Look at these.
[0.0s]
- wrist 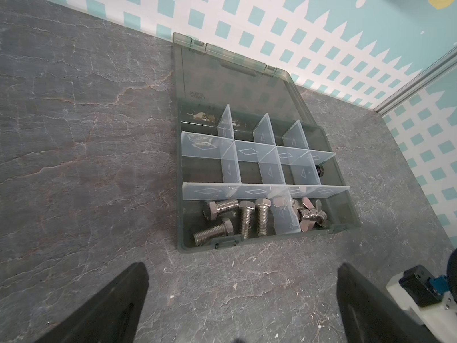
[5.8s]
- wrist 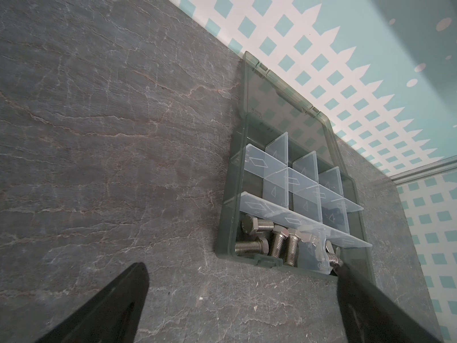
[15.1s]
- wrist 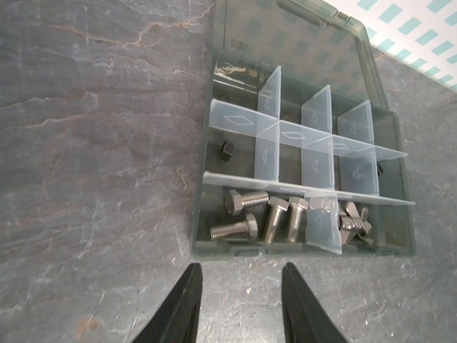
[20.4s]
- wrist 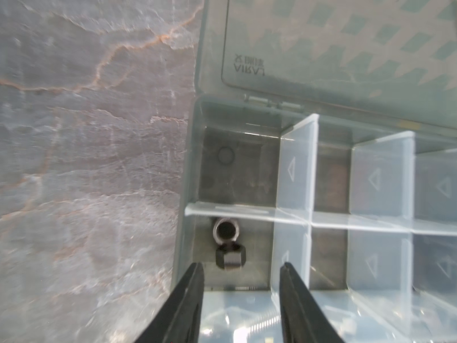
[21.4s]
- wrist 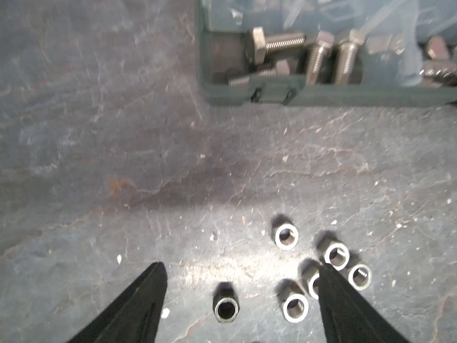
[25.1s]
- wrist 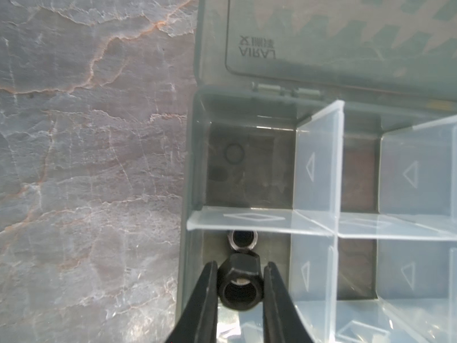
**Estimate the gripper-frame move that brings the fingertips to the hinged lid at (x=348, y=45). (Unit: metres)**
right 0.093 m; up 0.100 m; forward 0.123 m

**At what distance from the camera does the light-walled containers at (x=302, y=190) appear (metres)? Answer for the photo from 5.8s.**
around 0.339 m

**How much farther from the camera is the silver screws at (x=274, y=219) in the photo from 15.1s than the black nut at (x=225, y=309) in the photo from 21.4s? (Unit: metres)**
0.056 m

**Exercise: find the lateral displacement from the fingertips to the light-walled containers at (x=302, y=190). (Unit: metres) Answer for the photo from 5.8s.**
right 0.115 m

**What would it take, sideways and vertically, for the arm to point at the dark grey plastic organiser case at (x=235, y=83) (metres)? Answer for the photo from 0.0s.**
left 0.004 m; up 0.050 m

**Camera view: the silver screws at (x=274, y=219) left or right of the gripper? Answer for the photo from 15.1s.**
right

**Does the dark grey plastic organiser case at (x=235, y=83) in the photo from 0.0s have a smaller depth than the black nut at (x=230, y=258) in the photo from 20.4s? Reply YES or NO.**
NO

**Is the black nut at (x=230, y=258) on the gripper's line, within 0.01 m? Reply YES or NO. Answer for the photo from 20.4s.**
NO

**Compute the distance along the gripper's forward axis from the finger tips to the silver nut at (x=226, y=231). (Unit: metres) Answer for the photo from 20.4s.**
around 0.052 m

